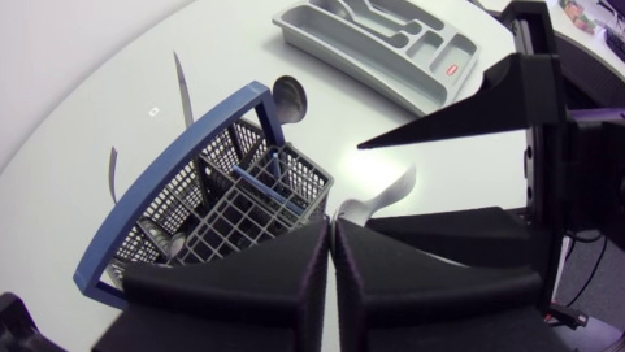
the point at 157,72-the point at 328,186 closer to camera ... The point at 328,186
the point at 116,92 depth estimate ... 48.8 centimeters
the point at 156,233/the point at 260,86 farther from lens ... The point at 156,233
3D dist the point at 156,233 to the point at 328,186 ... 18.9 centimeters
point-to-point distance the point at 116,92–the point at 157,72 ... 10.1 centimeters
